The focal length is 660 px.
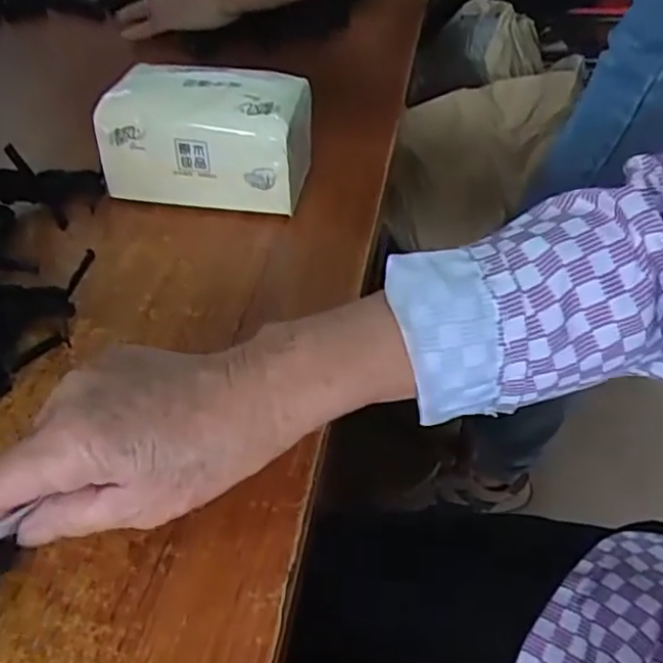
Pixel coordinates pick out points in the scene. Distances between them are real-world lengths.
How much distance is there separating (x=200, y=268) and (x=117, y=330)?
69 mm

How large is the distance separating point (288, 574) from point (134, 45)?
611 millimetres

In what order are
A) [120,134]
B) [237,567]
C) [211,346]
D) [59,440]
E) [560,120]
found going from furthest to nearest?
[560,120] > [120,134] > [211,346] > [237,567] > [59,440]

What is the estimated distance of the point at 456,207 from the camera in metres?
0.761

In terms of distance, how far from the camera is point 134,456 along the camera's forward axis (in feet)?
0.820

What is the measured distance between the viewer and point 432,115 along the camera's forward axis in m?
0.690

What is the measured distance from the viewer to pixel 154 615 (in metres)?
0.265

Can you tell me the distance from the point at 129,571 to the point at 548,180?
0.561m

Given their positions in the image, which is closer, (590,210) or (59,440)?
(59,440)

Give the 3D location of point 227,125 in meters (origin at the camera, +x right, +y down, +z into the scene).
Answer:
(-0.068, -0.135, 0.427)

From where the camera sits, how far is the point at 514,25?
780 mm

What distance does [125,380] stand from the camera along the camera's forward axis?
0.270 meters

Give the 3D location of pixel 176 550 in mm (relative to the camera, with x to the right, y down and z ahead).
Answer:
(-67, 94, 284)

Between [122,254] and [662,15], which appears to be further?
[662,15]

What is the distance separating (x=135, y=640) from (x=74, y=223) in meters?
0.294

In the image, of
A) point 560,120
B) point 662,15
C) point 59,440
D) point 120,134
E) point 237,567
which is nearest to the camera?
point 59,440

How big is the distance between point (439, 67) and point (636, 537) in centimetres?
71.2

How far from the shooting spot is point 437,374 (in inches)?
11.15

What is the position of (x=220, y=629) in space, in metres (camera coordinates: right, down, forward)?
(-0.044, 0.118, 0.261)

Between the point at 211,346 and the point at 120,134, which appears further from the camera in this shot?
the point at 120,134

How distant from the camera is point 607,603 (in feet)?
1.172

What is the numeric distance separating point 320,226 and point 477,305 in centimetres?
21.0

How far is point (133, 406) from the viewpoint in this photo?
0.258m
